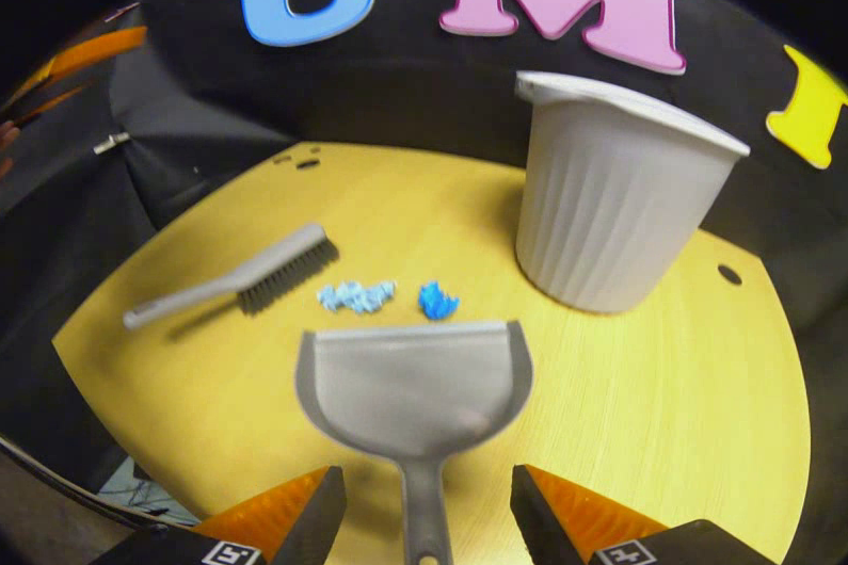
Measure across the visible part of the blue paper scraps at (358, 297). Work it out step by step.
Real size ≈ 8.6 cm
Edges: (317, 297), (392, 297)
Apparent size = 392 - 317 = 75 px
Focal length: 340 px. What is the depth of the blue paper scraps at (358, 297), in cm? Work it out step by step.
Distance from the camera = focal length * real size / apparent size = 340 * 8.6 / 75 = 39.0 cm
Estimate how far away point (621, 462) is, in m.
0.249
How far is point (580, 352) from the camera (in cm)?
32.9
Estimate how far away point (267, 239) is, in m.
0.464
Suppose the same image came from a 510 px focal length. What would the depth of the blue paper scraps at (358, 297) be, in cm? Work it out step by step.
Distance from the camera = focal length * real size / apparent size = 510 * 8.6 / 75 = 58.5 cm
